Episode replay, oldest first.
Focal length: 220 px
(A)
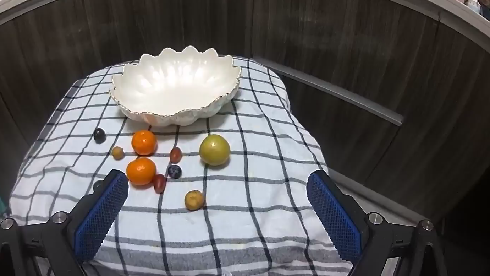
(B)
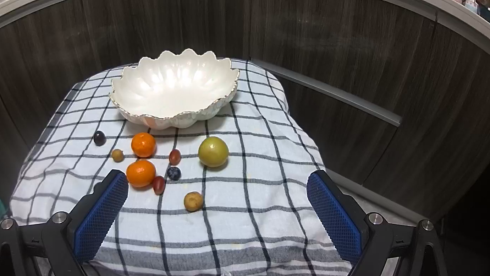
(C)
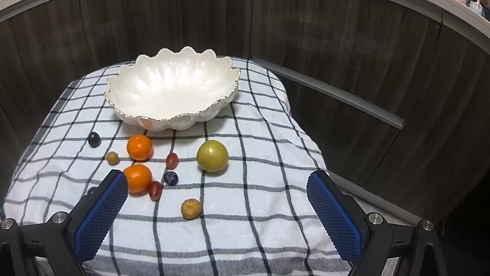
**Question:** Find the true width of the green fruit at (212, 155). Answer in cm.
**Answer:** 4.8 cm

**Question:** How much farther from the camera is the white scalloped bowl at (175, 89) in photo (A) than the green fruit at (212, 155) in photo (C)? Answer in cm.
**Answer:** 21.8 cm

